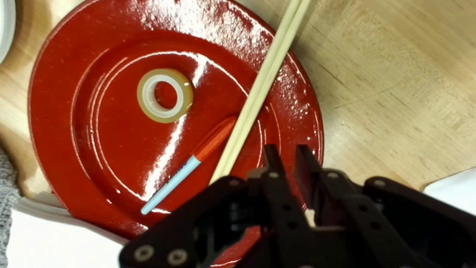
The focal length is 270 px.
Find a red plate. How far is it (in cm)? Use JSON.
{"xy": [52, 111], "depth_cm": 24.3}
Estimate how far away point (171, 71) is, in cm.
22.6
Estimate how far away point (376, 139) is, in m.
0.231
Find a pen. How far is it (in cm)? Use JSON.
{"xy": [175, 182], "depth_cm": 25.8}
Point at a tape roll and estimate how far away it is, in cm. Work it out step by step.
Location: (183, 89)
Edges: (137, 98), (192, 93)
Apparent size = sqrt((192 - 137)^2 + (98 - 93)^2) = 55 px
Real size: about 4.7 cm
Depth = focal length * real size / apparent size = 270 * 4.7 / 55 = 23.1 cm
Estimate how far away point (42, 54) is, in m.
0.223
